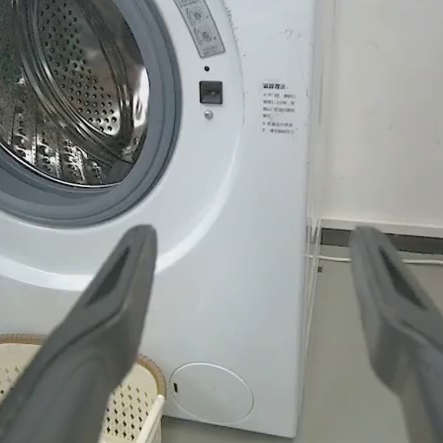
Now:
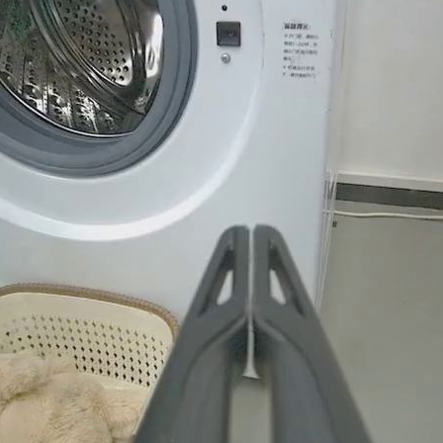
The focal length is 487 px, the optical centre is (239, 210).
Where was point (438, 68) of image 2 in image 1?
[415, 118]
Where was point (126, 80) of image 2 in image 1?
[113, 130]
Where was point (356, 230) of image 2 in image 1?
[341, 275]
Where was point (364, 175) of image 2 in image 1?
[347, 220]
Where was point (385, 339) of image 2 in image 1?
[372, 385]
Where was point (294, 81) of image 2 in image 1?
[273, 136]
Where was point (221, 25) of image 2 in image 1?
[203, 84]
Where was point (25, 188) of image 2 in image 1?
[11, 238]
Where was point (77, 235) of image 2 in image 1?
[63, 285]
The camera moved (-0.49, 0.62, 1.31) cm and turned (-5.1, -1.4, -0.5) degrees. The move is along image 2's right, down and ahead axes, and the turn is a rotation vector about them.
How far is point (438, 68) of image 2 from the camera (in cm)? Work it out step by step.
Same point in image 1: (415, 118)
Lens distortion: small
Corrected for the turn = (415, 118) rotated by (5.1, 1.4, 0.5) degrees = (433, 73)
Parallax in x = 433 − 438 = -5 px, too small to triangulate
Depth ≈ 91.1 cm
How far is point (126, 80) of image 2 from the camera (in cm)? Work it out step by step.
Same point in image 1: (113, 130)
Lens distortion: small
Corrected for the turn = (113, 130) rotated by (5.1, 1.4, 0.5) degrees = (124, 84)
Parallax in y = 84 − 80 = 4 px, too small to triangulate
Depth ≈ 90.8 cm
